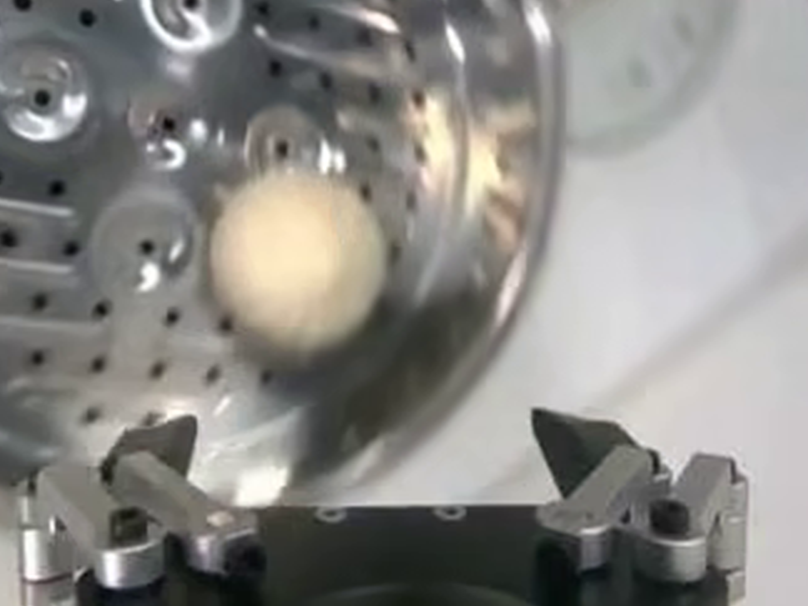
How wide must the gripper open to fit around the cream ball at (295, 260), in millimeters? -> Just about 72 mm.
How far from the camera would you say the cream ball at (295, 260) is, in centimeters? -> That's 31.9 cm.
